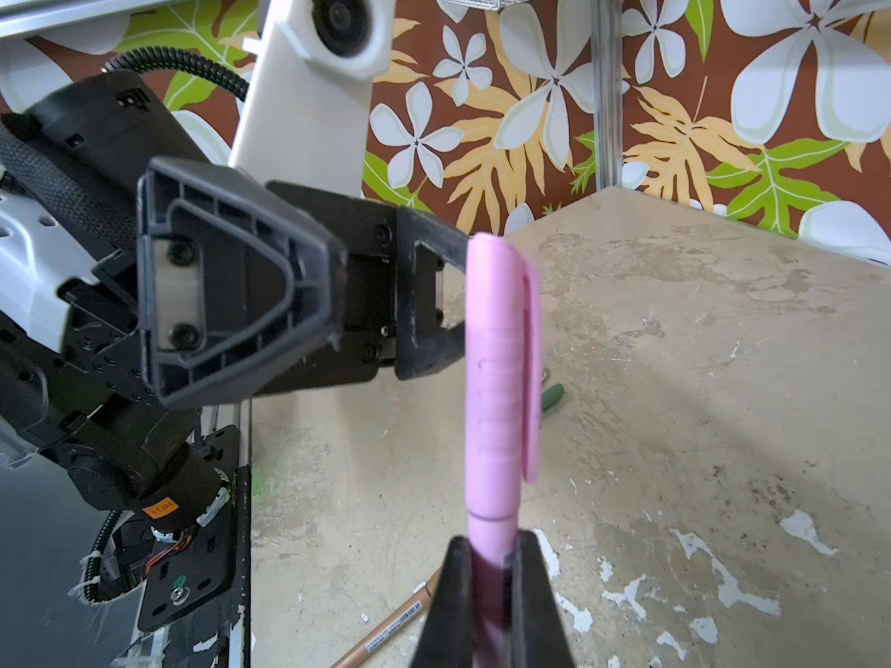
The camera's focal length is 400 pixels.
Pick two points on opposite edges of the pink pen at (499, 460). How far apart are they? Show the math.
True span ≈ 1.7 cm
Endpoints: (465, 460), (537, 460)
Apparent span = 537 − 465 = 72 px
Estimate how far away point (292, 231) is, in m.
0.082
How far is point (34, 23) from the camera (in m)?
0.390
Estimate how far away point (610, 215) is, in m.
0.682
